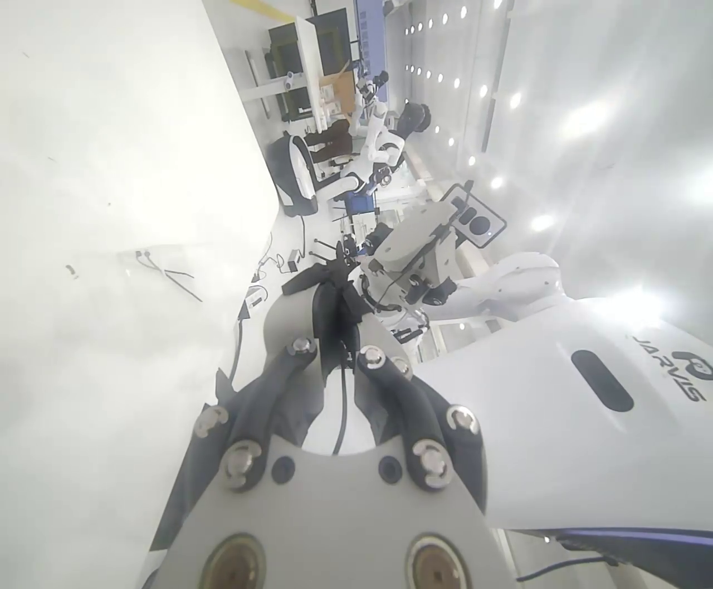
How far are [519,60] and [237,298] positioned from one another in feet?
19.151

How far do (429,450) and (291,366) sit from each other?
5.0 cm

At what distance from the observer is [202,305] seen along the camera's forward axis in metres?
0.347

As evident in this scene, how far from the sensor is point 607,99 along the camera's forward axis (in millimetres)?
3036

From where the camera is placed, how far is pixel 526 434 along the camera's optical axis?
0.928 feet

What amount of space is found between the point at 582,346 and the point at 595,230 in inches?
179.70

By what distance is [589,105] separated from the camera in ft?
10.517

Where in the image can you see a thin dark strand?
(344, 401)

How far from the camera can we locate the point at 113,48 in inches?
10.51

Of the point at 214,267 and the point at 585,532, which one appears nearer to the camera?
the point at 585,532

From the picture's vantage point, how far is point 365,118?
85.60 inches

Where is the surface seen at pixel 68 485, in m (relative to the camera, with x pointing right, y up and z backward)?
(-0.207, -0.145, -0.187)

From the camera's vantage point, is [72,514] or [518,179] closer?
[72,514]

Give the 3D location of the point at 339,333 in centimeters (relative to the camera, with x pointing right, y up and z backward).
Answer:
(-0.2, -2.1, -12.7)

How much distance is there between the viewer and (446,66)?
16.919 feet

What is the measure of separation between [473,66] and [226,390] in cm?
657.5

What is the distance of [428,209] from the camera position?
165 mm
